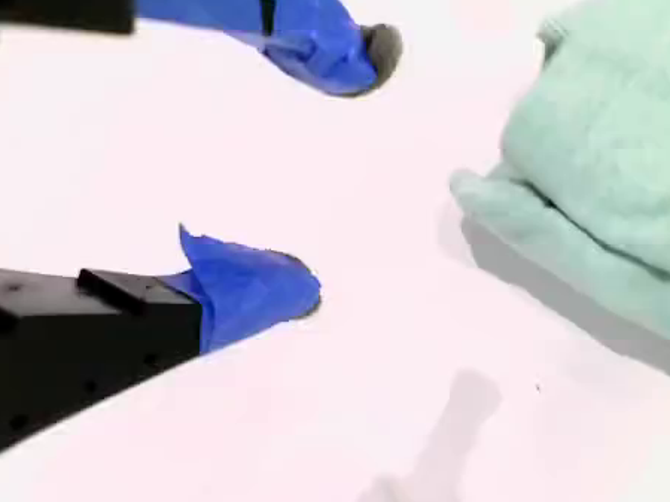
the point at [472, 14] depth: 24.2 centimetres
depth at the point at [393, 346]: 21.4 centimetres
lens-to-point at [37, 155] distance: 47.5 centimetres
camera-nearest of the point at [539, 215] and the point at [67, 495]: the point at [539, 215]
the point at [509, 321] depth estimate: 19.0 centimetres
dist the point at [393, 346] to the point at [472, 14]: 13.7 centimetres
